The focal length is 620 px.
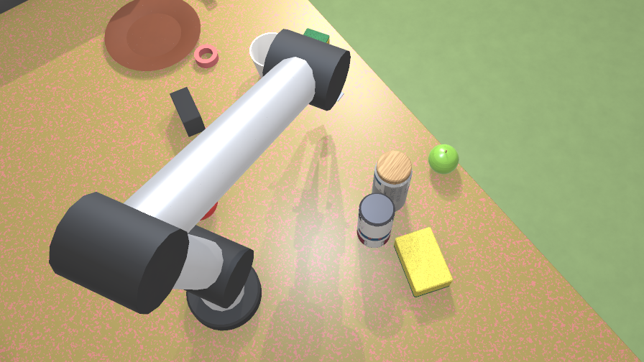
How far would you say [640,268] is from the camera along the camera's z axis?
1.931 m

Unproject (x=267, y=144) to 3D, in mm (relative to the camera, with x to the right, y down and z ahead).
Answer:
(-79, -53, 886)

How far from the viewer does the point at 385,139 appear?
131.9cm

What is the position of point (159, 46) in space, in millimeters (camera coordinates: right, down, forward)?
(-375, -312, 1435)

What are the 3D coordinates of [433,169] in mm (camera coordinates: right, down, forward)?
(226, -23, 1264)

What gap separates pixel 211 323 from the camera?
3.676ft

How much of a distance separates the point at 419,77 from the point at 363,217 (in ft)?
4.143

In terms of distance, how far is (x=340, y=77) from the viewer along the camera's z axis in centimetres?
102.9

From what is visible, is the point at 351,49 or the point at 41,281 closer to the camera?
the point at 41,281

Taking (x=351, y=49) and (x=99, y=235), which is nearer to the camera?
(x=99, y=235)

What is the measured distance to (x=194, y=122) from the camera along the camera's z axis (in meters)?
1.295

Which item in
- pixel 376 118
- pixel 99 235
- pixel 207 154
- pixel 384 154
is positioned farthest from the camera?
pixel 376 118

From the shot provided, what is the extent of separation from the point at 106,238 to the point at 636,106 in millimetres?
2054

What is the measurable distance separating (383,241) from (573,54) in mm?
1490

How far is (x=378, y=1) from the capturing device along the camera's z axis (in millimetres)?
2423

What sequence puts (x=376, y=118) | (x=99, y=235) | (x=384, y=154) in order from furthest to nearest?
(x=376, y=118)
(x=384, y=154)
(x=99, y=235)

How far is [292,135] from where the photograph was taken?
4.358 ft

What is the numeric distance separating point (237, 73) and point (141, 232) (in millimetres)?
787

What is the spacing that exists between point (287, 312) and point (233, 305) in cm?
10.3

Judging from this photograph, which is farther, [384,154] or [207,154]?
[384,154]

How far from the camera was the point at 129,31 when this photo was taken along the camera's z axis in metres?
1.457

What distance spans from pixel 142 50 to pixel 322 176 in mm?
528

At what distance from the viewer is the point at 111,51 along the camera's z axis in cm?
141.9
